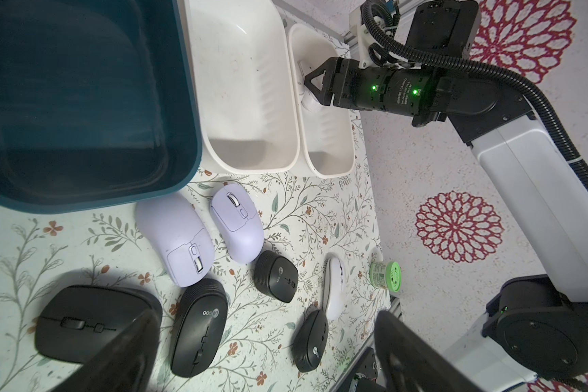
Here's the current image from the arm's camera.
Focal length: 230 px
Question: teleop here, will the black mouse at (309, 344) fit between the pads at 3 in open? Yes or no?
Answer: Yes.

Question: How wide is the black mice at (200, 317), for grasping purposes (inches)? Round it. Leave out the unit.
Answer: 2

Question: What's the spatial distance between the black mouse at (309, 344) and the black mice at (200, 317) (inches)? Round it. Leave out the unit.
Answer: 8

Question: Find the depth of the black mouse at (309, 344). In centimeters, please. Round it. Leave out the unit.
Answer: 37

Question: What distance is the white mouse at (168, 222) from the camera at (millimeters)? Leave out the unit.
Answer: 243

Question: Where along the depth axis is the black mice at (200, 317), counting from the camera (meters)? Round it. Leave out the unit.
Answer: 0.26

